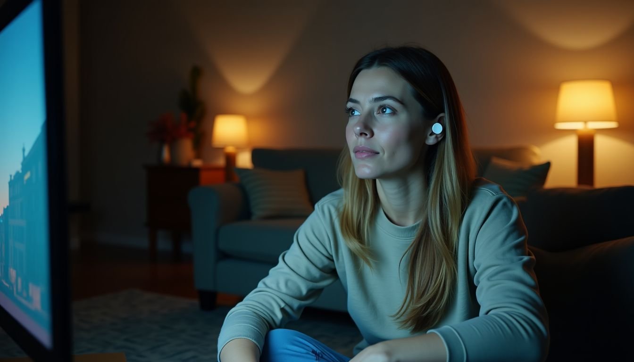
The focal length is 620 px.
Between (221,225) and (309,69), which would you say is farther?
(309,69)

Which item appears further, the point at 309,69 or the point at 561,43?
the point at 309,69

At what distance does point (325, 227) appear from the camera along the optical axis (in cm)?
139

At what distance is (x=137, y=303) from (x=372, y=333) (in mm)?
2406

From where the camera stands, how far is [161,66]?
5582mm

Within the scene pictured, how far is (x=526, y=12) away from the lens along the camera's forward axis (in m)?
3.86

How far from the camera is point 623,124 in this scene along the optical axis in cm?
359

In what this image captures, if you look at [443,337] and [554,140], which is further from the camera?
[554,140]

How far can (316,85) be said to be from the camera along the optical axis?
472 cm

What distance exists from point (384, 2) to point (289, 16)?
853mm

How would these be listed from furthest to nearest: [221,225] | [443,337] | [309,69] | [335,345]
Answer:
[309,69] → [221,225] → [335,345] → [443,337]

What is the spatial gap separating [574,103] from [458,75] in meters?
0.93

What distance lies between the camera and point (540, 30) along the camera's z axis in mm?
3824

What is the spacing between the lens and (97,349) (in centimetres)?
258

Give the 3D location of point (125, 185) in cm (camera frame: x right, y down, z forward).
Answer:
(-182, 5, 589)

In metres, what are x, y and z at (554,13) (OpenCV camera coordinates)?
(1.45, -1.02, 3.78)

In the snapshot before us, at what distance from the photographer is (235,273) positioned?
3.24 metres

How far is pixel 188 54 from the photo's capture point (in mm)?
5422

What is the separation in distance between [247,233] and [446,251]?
81.2 inches

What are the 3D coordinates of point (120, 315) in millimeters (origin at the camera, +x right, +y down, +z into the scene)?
(-1009, 693, 3195)

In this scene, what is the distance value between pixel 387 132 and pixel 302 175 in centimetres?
253

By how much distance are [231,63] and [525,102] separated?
2460 millimetres

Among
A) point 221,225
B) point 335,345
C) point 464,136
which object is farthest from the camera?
point 221,225
